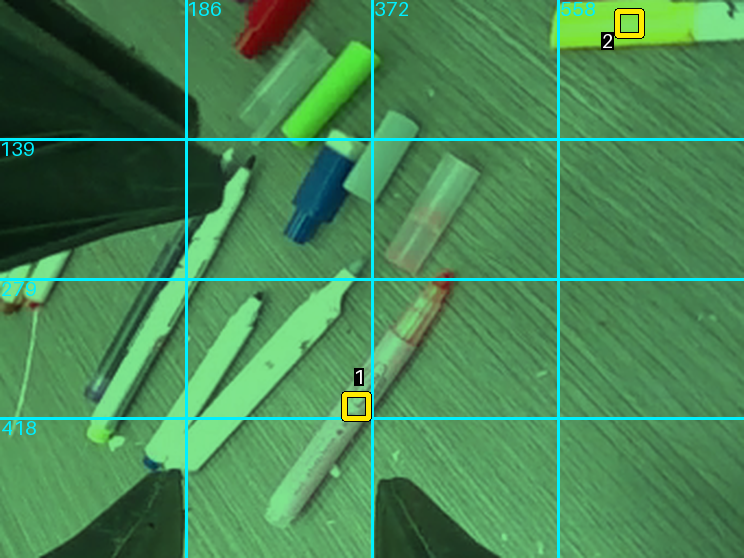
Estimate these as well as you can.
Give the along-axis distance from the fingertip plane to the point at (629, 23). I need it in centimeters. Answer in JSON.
{"result_cm": 15.2}
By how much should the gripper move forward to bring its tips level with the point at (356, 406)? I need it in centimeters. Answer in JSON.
{"result_cm": 9.6}
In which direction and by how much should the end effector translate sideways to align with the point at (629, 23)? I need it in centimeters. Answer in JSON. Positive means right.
{"right_cm": 9.8}
